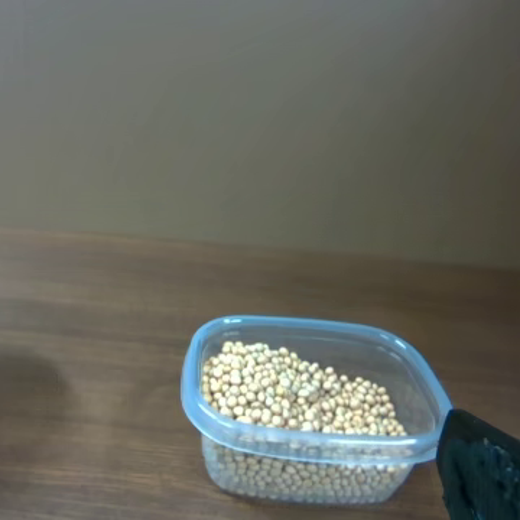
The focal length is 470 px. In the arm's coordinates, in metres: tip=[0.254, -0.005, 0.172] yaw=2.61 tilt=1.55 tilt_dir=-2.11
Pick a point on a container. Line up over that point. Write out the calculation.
Container: at (345, 468)
Where the gripper would land: below the image
Offset right in the image: about 0.086 m
Offset up in the image: about 0.113 m
Image right, in the arm's axes = (cos(yaw), sin(yaw)) = (cos(2.61), sin(2.61)) = (-0.862, 0.507)
Image up, in the arm's axes = (-sin(yaw), cos(yaw)) = (-0.507, -0.862)
Move = offset right * image right + offset up * image up = 0.086 * (-0.862, 0.507) + 0.113 * (-0.507, -0.862) = (-0.131, -0.054) m
Target = tip + move = (0.254, -0.005) + (-0.131, -0.054) = (0.123, -0.059) m
Distance to move = sqrt((-0.131)^2 + (-0.054)^2) = 0.142 m
Lined up already (within 0.02 m)? 0.142 >= 0.02, so no
